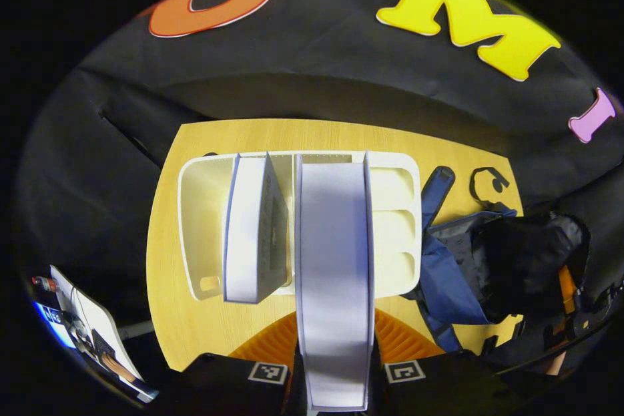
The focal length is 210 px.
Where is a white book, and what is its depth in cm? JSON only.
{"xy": [333, 226], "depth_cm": 11.2}
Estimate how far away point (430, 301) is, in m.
0.416
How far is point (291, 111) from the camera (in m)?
0.453
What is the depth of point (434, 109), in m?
0.412
